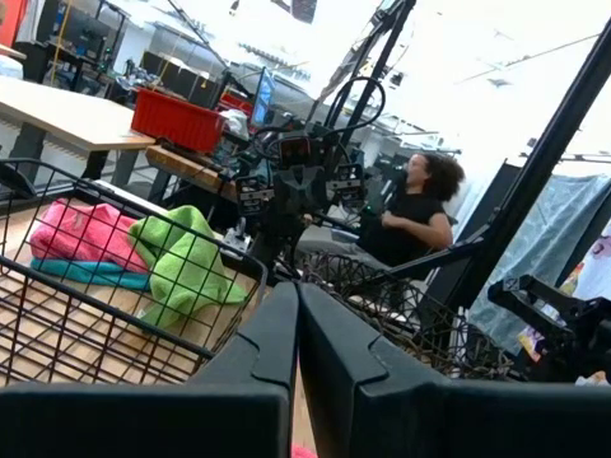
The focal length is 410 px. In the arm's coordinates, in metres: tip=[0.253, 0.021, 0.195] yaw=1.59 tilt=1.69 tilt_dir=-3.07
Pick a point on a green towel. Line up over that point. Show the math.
Green towel: at (190, 286)
Spot straight below the gripper: below the image
Error right in the image ≈ -0.040 m
Error up in the image ≈ 0.356 m
Image right, in the arm's axes = (cos(yaw), sin(yaw)) = (cos(1.59), sin(1.59)) = (-0.019, 1.000)
Image up, in the arm's axes = (-sin(yaw), cos(yaw)) = (-1.000, -0.019)
Move = error right · image right + error up · image up = -0.040 · (-0.019, 1.000) + 0.356 · (-1.000, -0.019) = (-0.355, -0.047) m
Target = tip + move = (0.253, 0.021) + (-0.355, -0.047) = (-0.102, -0.026) m
Distance to move = √((-0.355)² + (-0.047)²) = 0.358 m
Lined up before moving (within 0.02 m)? 0.358 ≥ 0.02, so no
